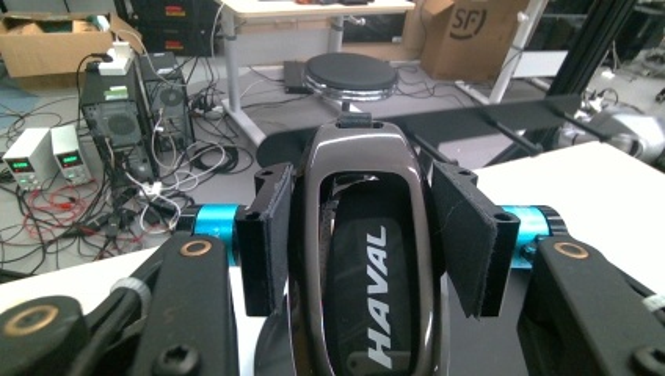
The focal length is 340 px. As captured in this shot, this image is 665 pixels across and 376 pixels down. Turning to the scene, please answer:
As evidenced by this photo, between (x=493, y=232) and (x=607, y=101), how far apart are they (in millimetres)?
3239

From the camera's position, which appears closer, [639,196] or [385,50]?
[639,196]

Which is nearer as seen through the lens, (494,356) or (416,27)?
(494,356)

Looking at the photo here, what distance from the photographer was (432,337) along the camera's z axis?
0.273 feet

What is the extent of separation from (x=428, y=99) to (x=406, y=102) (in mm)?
183

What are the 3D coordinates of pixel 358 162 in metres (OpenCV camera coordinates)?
(0.008, -0.008, 0.103)

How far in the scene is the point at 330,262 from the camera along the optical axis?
0.092 metres

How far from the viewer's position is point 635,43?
3.284 metres

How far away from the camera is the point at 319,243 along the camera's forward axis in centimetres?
9.3

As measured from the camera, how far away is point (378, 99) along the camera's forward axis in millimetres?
1059

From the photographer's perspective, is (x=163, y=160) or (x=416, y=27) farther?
(x=416, y=27)

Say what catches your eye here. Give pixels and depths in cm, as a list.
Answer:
- glossy dark key fob (375, 312): 8.6 cm

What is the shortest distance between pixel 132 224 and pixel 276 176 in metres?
1.293

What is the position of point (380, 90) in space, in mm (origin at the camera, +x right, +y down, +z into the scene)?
(147, -303, 1051)

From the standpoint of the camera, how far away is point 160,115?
1383 mm

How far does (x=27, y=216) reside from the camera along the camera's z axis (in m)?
1.182

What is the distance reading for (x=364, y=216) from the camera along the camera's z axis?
9.8cm

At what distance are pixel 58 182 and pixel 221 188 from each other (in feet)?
2.026
